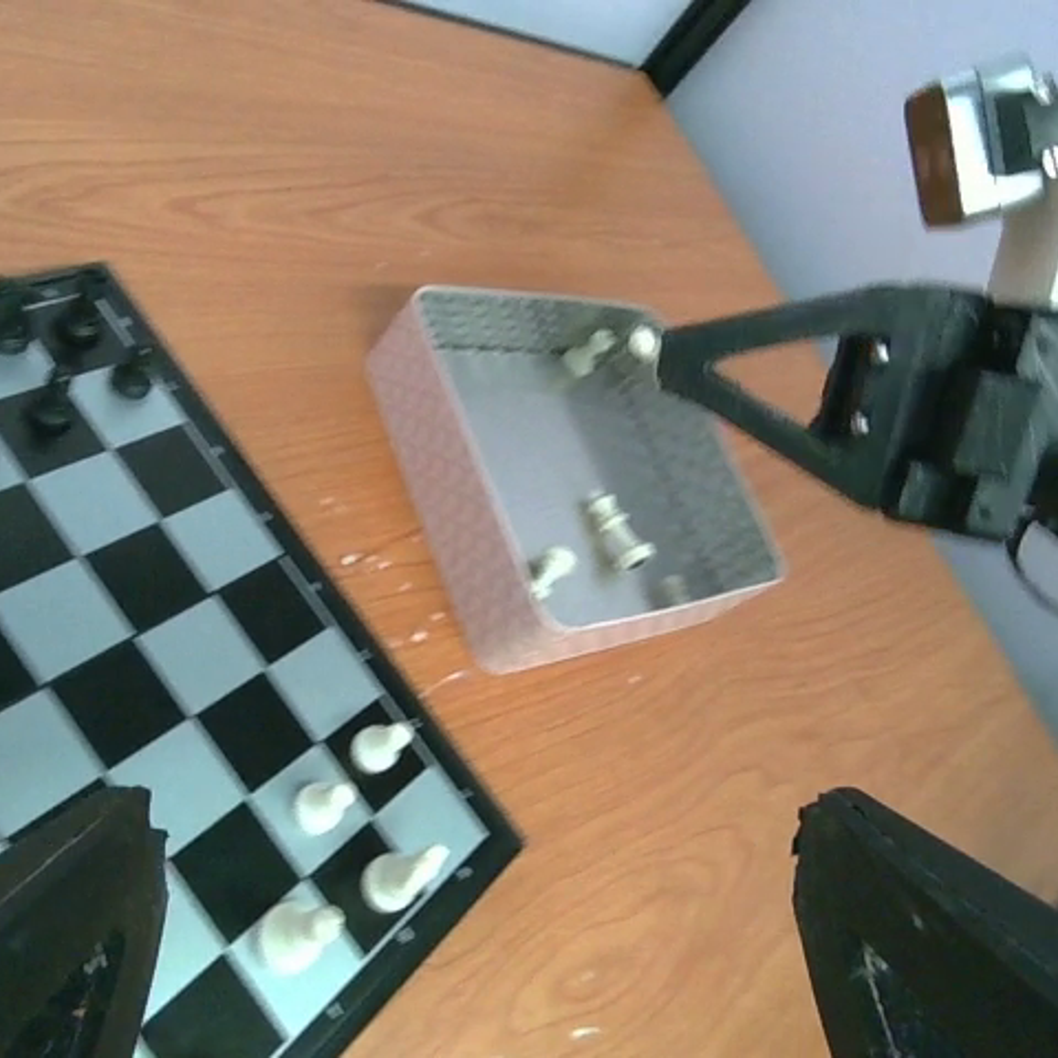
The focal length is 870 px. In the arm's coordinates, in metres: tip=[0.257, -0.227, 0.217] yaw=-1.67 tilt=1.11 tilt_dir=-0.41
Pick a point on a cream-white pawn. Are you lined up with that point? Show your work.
Cream-white pawn: at (395, 880)
Going straight down, the gripper lands at: (116, 994)
Error right in the picture ≈ 0.077 m
Error up in the picture ≈ 0.036 m
Picture right, in the arm's axes = (cos(yaw), sin(yaw)) = (cos(-1.67), sin(-1.67)) = (-0.099, -0.995)
Picture up, in the arm's axes = (-sin(yaw), cos(yaw)) = (0.995, -0.099)
Move = error right · picture right + error up · picture up = 0.077 · (-0.099, -0.995) + 0.036 · (0.995, -0.099) = (0.028, -0.080) m
New position = tip + move = (0.257, -0.227) + (0.028, -0.080) = (0.285, -0.307) m
Distance to move = √(0.028² + (-0.080)²) = 0.085 m
Lined up (within 0.02 m)? 0.085 ≥ 0.02, so no
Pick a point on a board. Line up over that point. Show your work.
Board: at (58, 627)
Going straight down, the gripper lands at: (116, 994)
Error right in the picture ≈ -0.040 m
Error up in the picture ≈ 0.100 m
Picture right, in the arm's axes = (cos(yaw), sin(yaw)) = (cos(-1.67), sin(-1.67)) = (-0.099, -0.995)
Picture up, in the arm's axes = (-sin(yaw), cos(yaw)) = (0.995, -0.099)
Move = error right · picture right + error up · picture up = -0.040 · (-0.099, -0.995) + 0.100 · (0.995, -0.099) = (0.103, 0.030) m
New position = tip + move = (0.257, -0.227) + (0.103, 0.030) = (0.360, -0.197) m
Distance to move = √(0.103² + 0.030²) = 0.107 m
Already lined up (within 0.02 m)? 0.107 ≥ 0.02, so no
